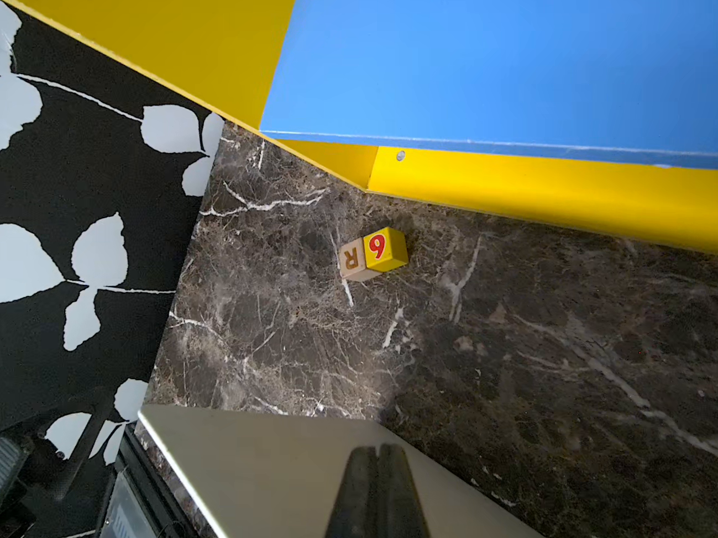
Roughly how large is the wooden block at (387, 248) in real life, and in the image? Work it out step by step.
Actual span ≈ 3.8 cm
Opposite edges: (365, 252), (406, 246)
Apparent span = √((406 − 365)² + (252 − 246)²) = 41 px
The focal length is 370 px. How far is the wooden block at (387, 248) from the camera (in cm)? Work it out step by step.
Depth = focal length × actual span ÷ apparent span = 370 × 3.8 ÷ 41 = 34.3 cm
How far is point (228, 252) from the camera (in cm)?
53.7
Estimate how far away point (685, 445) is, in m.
0.21
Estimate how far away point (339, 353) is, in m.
0.38
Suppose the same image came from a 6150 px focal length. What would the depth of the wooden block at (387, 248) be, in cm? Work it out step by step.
Depth = focal length × actual span ÷ apparent span = 6150 × 3.8 ÷ 41 = 570.0 cm
